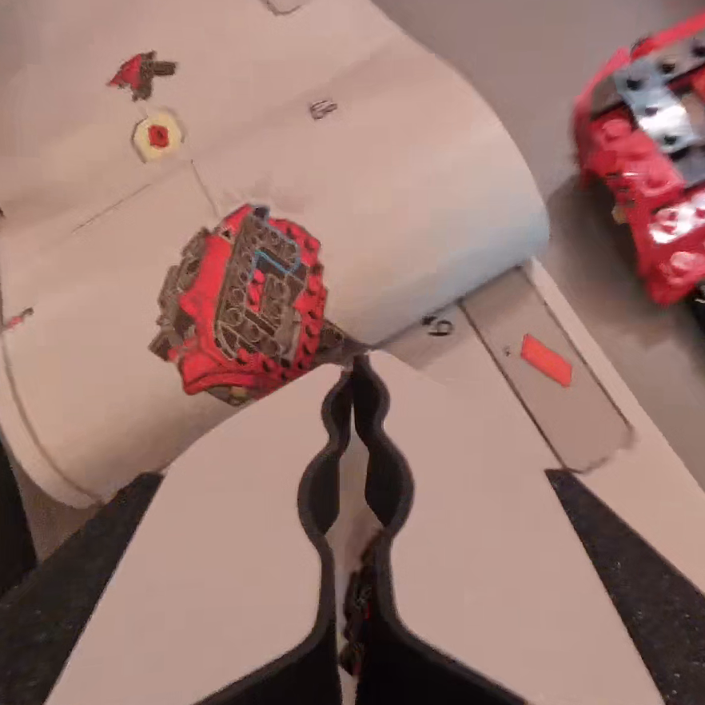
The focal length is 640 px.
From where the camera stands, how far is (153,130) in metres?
0.203

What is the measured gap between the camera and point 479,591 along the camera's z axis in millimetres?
74

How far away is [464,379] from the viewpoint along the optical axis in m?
0.159

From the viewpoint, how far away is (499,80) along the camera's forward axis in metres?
0.189

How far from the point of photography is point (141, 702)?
62 mm

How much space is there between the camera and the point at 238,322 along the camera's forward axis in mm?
148

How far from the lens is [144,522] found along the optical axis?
0.085 m

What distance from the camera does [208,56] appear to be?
210mm

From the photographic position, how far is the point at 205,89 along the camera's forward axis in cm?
20.4
